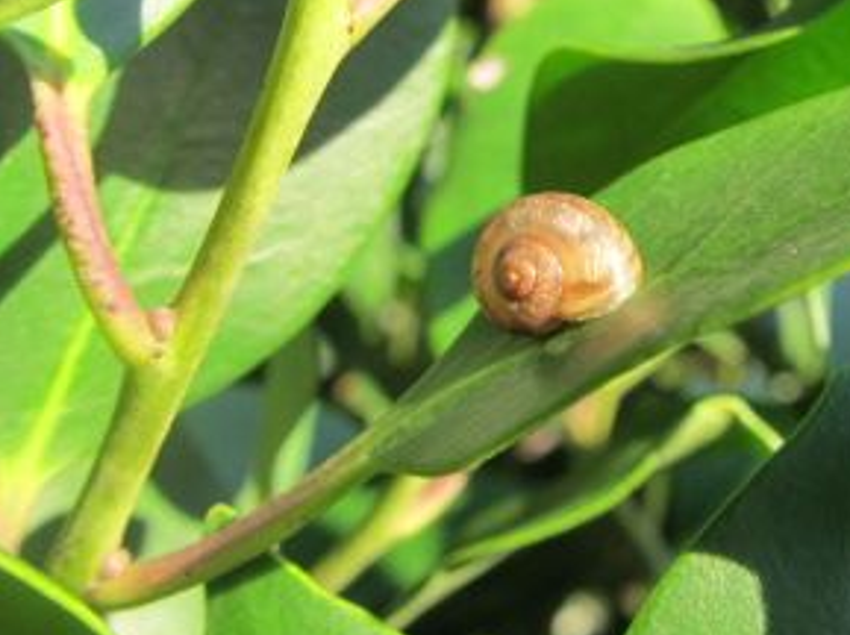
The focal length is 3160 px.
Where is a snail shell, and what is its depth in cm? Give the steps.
Position in the image: (554, 263)
Endpoints: (472, 277), (636, 248)
Span in the image = √((636 - 472)² + (277 - 248)²) = 167 px
Physical span ≈ 1.3 cm
Depth = focal length × physical span / span in the image = 3160 × 1.3 / 167 = 24.6 cm
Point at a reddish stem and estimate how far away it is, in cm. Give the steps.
Position in the image: (233, 536)
Endpoints: (98, 607), (372, 465)
Span in the image = √((372 - 98)² + (607 - 465)²) = 309 px
Physical span ≈ 2.4 cm
Depth = focal length × physical span / span in the image = 3160 × 2.4 / 309 = 24.5 cm
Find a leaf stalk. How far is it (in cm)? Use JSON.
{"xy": [227, 224], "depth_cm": 23.9}
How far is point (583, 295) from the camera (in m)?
0.234
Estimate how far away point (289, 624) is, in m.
0.255
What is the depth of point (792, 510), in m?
0.251
